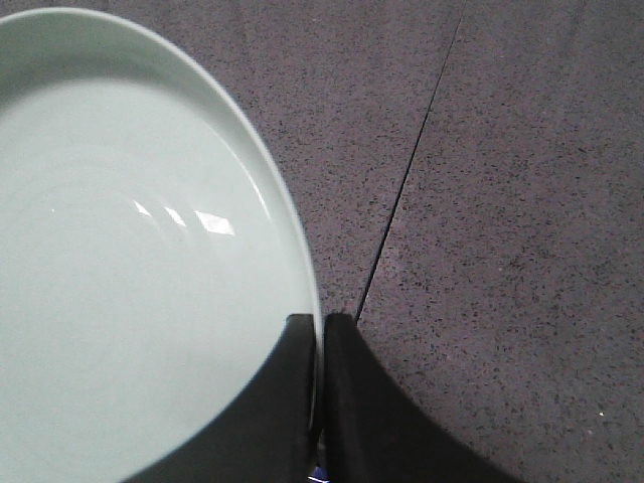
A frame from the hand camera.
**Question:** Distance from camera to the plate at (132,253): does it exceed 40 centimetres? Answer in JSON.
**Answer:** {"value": false}

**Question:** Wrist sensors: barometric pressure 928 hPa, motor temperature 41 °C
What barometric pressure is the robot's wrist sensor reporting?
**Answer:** 928 hPa

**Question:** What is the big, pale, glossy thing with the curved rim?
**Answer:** It looks like a plate

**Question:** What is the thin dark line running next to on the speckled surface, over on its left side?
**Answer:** A pale round plate

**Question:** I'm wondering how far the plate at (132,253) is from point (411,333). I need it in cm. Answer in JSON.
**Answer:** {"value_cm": 19.2}

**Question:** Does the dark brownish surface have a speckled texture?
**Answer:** Yes, it's speckled

